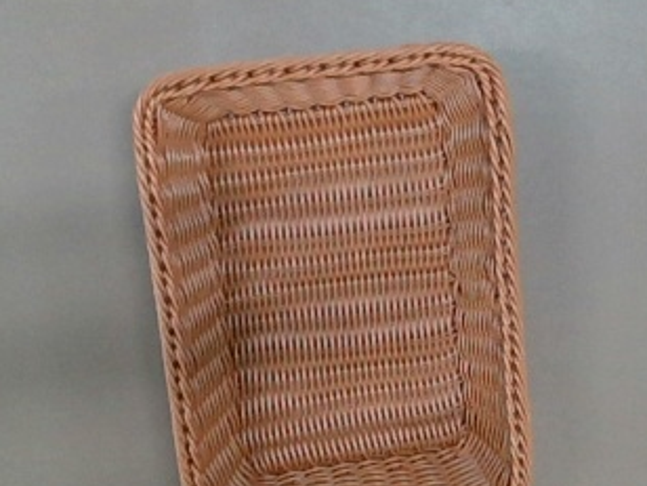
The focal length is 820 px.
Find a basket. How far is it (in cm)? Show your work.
Position in the image: (328, 196)
Edge pixels: (161, 318), (516, 282)
Size in pixels = √((516 - 161)² + (318 - 282)²) = 357 px
Physical size ≈ 24.1 cm
Distance = focal length · physical size / size in pixels = 820 · 24.1 / 357 = 55.4 cm
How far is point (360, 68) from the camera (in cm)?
53.3
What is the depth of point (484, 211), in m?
0.55
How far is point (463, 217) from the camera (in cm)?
57.9
